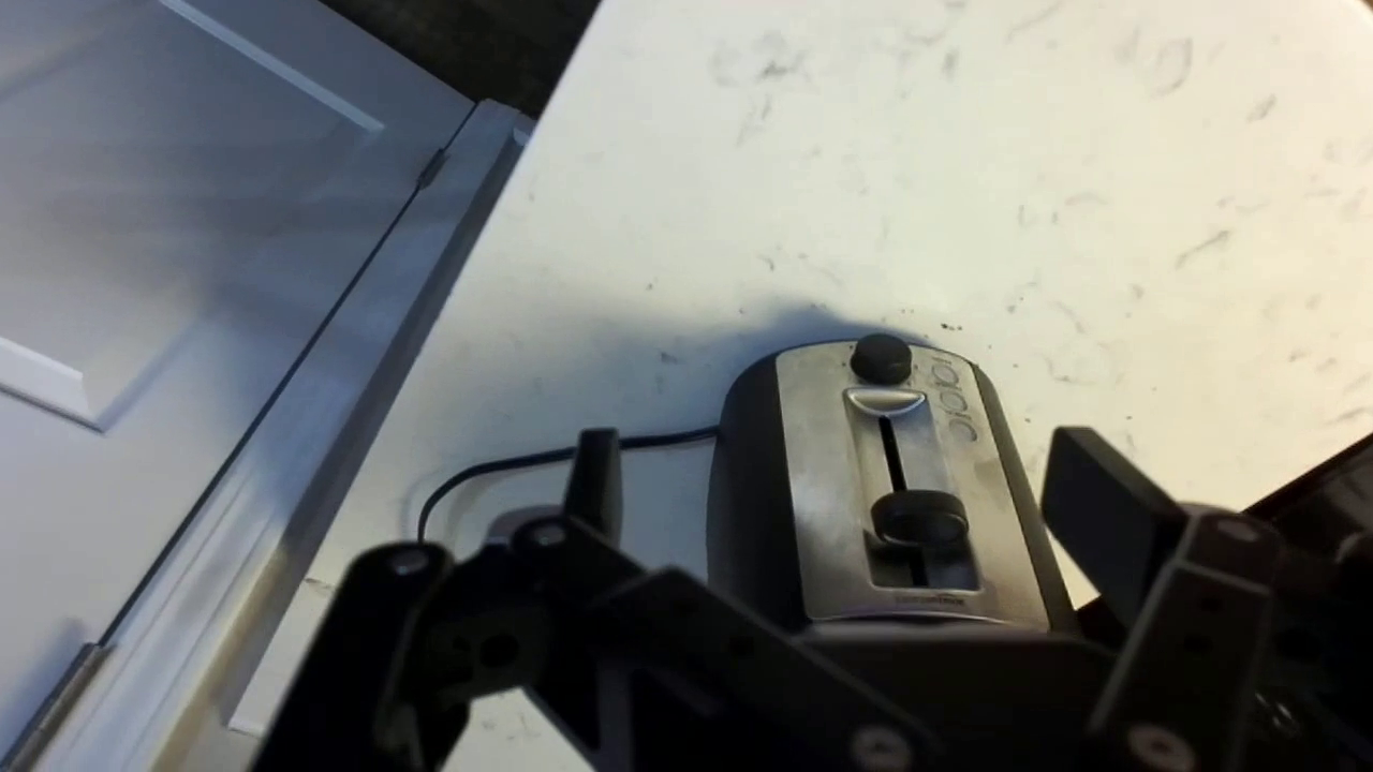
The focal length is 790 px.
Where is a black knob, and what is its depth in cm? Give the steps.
Pixel: (880, 360)
Endpoints: (852, 353), (911, 365)
Span in pixels = √((911 − 852)² + (365 − 353)²) = 60 px
Actual span ≈ 2.8 cm
Distance = focal length × actual span / span in pixels = 790 × 2.8 / 60 = 36.9 cm
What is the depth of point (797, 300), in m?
0.413
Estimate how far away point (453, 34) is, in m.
1.249
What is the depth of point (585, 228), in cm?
39.3
